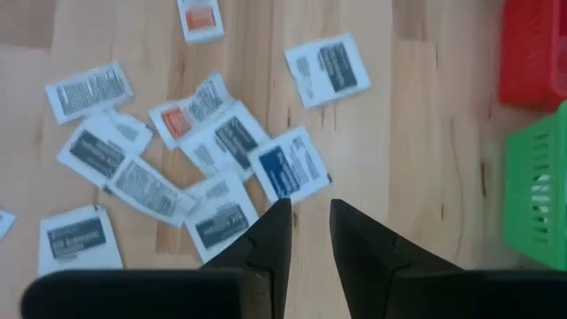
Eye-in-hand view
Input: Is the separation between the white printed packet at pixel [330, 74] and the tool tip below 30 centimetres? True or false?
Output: true
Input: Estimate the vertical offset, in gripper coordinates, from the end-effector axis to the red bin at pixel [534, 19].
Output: up: 7.8 centimetres
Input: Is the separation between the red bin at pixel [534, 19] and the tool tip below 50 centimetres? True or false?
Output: true
